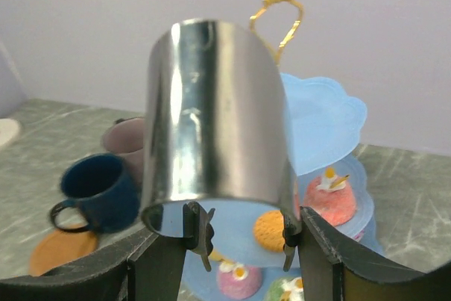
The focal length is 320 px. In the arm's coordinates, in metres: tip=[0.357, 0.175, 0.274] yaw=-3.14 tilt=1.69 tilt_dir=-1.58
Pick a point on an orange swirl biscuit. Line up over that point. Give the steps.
Orange swirl biscuit: pixel (265, 234)
Going straight down, the gripper lands at: (243, 213)
Gap right in the picture ≈ 0.001 m
Gap up in the picture ≈ 0.098 m (as if seen from straight overhead; perspective puts the point's pixel below the landing spot)
Picture right, in the arm's axes = (cos(yaw), sin(yaw)) = (cos(-3.14), sin(-3.14)) = (-1.000, -0.002)
Picture up, in the arm's axes = (-sin(yaw), cos(yaw)) = (0.002, -1.000)
Move = gap right × picture right + gap up × picture up = 0.001 × (-1.000, -0.002) + 0.098 × (0.002, -1.000) = (-0.001, -0.098) m
Target = tip + move = (0.357, 0.175) + (-0.001, -0.098) = (0.356, 0.077) m
Distance to move = √((-0.001)² + (-0.098)²) = 0.098 m
Already lined up (within 0.02 m)? 0.098 ≥ 0.02, so no
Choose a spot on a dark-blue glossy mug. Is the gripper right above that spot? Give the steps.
Dark-blue glossy mug: pixel (109, 216)
Going straight down, the gripper lands at: (243, 213)
Gap right in the picture ≈ -0.221 m
Gap up in the picture ≈ 0.189 m
Picture right, in the arm's axes = (cos(yaw), sin(yaw)) = (cos(-3.14), sin(-3.14)) = (-1.000, -0.002)
Picture up, in the arm's axes = (-sin(yaw), cos(yaw)) = (0.002, -1.000)
Move = gap right × picture right + gap up × picture up = -0.221 × (-1.000, -0.002) + 0.189 × (0.002, -1.000) = (0.221, -0.189) m
Target = tip + move = (0.357, 0.175) + (0.221, -0.189) = (0.578, -0.014) m
Distance to move = √(0.221² + (-0.189)²) = 0.291 m
Lined up (within 0.02 m)? 0.291 ≥ 0.02, so no
